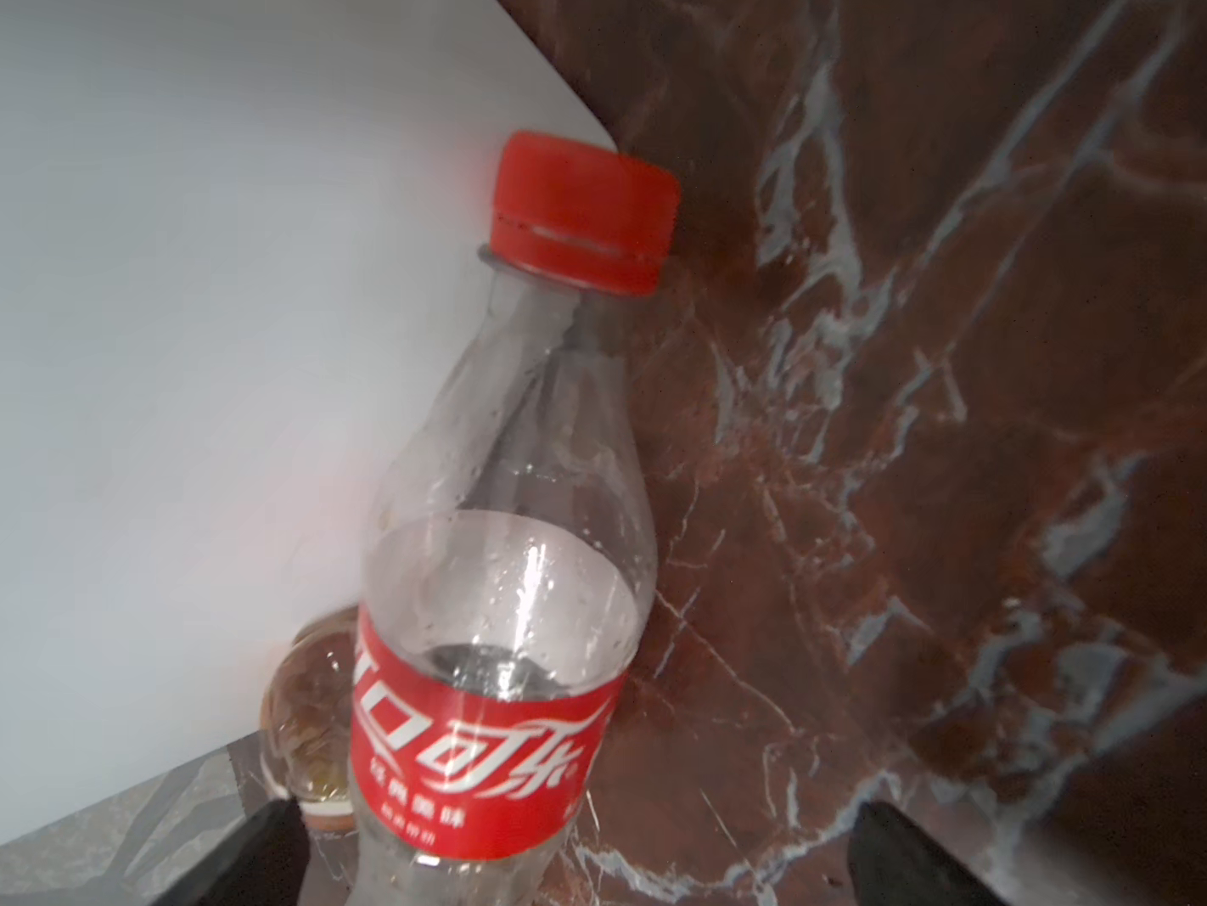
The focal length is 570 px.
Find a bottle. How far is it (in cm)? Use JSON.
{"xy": [519, 663], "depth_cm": 10.3}
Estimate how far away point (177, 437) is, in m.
0.101
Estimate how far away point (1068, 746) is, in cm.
8.6
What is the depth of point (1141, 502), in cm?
7.6
